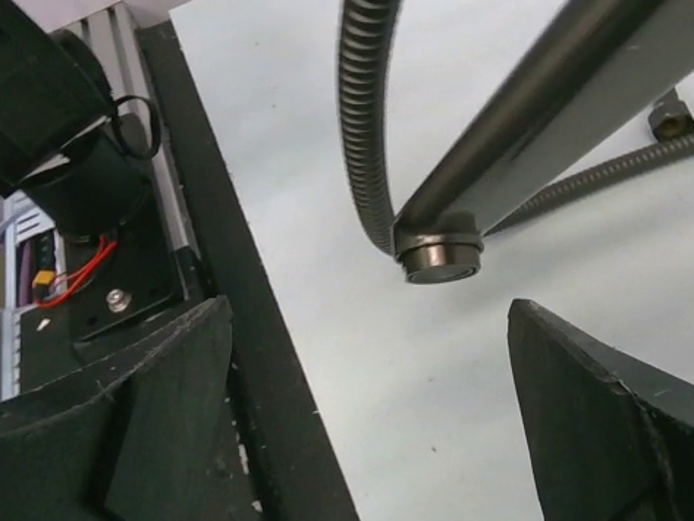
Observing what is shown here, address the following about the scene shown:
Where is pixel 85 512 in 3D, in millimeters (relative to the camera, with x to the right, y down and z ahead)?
(-36, 35, 81)

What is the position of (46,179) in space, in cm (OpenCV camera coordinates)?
(-17.3, -4.7, 33.6)

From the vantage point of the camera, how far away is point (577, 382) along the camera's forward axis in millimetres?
96

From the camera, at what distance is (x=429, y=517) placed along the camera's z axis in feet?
0.814

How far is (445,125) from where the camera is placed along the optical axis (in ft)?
1.262

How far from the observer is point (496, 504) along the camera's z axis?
244 mm

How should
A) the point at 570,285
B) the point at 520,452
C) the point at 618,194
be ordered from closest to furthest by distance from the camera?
the point at 520,452 < the point at 570,285 < the point at 618,194

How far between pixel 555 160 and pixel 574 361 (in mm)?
69

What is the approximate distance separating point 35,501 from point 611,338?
260mm

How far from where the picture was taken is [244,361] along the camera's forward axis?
321 mm

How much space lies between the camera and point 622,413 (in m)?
0.079

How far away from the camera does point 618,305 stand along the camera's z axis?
27.9 cm

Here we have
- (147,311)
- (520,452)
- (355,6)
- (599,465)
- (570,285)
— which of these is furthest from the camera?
(147,311)

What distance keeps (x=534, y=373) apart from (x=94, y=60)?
0.294 m

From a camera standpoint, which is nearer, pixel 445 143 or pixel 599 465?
pixel 599 465

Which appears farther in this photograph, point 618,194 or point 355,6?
point 618,194

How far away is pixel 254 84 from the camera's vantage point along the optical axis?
469 millimetres

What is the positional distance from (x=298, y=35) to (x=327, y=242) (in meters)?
0.235

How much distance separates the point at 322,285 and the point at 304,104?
0.553 ft

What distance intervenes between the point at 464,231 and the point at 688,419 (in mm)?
122

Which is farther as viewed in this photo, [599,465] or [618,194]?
[618,194]

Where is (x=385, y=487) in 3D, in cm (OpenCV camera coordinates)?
(1.7, 10.3, 26.0)

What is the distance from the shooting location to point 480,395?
0.272 metres
